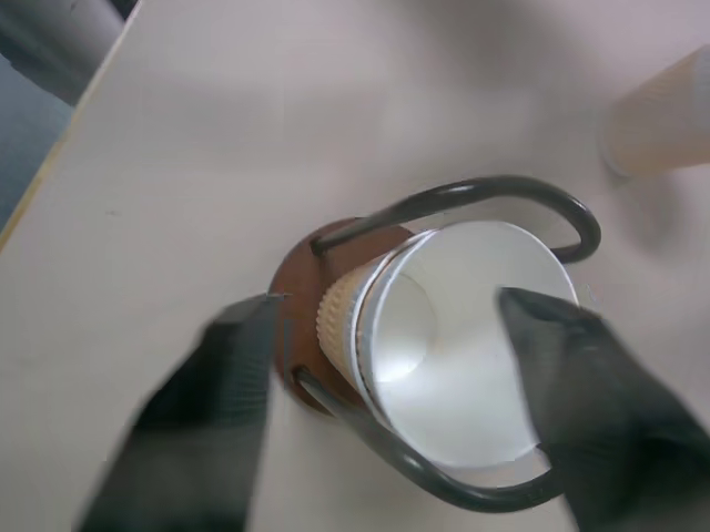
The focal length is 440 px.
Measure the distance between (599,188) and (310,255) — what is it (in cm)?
22.3

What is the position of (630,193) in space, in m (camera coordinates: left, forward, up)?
(-0.209, 0.322, 0.054)

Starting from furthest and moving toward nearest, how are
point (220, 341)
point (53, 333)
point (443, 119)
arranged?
point (443, 119) → point (53, 333) → point (220, 341)

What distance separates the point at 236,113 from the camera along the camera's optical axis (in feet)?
0.75

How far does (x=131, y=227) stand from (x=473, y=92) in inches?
8.72

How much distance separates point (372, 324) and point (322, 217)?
0.12 m

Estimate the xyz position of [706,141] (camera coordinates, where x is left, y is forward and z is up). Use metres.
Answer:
(-0.200, 0.243, 0.070)

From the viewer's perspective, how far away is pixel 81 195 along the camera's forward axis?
0.669ft

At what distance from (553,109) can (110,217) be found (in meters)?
0.29

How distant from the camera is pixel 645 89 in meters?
0.26

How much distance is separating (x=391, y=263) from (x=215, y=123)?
14.2 centimetres

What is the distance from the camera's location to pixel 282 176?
23.4cm

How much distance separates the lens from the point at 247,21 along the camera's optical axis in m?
0.23

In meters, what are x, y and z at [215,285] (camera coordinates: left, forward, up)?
(0.067, 0.218, -0.010)

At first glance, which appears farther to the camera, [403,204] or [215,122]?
[215,122]

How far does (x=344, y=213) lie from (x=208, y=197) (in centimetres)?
7.3

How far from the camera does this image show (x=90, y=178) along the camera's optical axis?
20.6cm

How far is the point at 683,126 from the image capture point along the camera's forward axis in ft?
0.80

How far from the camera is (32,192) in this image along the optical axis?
198 millimetres

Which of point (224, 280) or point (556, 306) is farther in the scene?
point (224, 280)

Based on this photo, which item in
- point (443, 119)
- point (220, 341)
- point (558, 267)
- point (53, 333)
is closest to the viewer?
point (220, 341)

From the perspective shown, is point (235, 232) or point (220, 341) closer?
point (220, 341)

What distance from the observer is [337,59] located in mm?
252
